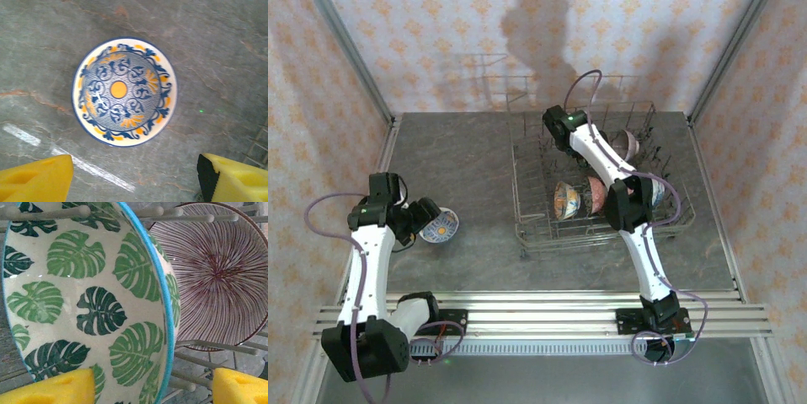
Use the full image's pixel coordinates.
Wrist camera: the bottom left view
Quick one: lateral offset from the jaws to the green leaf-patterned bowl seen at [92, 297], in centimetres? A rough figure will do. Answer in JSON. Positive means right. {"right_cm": -4}
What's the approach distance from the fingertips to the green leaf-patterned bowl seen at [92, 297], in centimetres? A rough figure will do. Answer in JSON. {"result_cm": 7}
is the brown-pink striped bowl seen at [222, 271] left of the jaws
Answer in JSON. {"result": false}
